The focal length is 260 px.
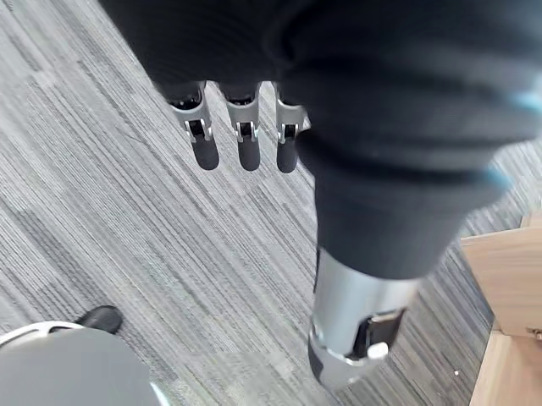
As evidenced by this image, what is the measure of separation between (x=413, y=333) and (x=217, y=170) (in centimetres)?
81.5

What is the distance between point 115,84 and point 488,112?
0.75m

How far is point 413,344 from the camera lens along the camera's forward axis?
835 millimetres

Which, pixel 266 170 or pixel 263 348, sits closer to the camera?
pixel 263 348

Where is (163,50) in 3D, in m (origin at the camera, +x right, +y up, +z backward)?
(-0.025, 0.035, -0.056)

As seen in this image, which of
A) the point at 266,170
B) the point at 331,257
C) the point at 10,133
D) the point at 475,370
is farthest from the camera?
the point at 475,370

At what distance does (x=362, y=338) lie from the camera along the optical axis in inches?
3.17

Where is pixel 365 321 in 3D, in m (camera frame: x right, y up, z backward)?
(0.026, -0.033, -0.076)

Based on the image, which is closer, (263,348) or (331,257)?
(331,257)

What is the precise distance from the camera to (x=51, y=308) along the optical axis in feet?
1.49

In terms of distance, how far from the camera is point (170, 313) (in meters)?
0.53

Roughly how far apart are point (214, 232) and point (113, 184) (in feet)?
0.77

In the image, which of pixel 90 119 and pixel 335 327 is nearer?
pixel 335 327

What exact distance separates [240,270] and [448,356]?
834 mm

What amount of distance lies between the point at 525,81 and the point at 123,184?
636 mm

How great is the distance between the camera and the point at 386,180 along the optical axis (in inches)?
1.80

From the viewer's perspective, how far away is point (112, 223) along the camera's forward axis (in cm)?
52.7

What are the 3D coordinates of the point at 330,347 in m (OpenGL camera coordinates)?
(0.018, -0.046, -0.086)

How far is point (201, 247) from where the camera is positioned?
0.59 m

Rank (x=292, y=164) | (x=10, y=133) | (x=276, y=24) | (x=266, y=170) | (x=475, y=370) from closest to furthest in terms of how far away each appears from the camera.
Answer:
(x=276, y=24) < (x=292, y=164) < (x=10, y=133) < (x=266, y=170) < (x=475, y=370)

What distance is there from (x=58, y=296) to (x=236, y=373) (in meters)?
0.38

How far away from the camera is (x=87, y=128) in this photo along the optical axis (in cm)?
54.9

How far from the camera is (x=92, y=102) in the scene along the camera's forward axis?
1.855 feet
